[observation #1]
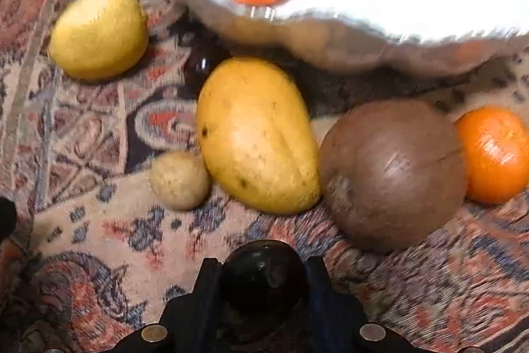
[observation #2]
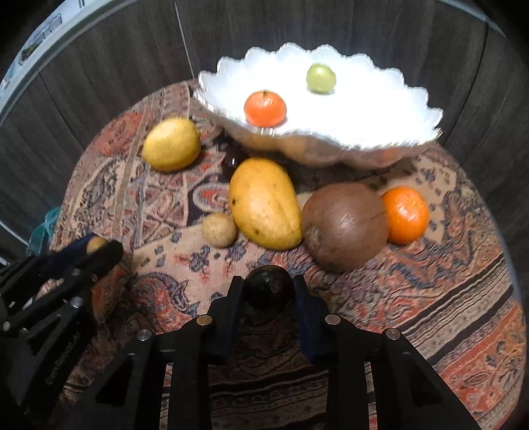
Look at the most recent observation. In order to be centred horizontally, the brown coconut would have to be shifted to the left.
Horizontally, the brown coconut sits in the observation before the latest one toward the right.
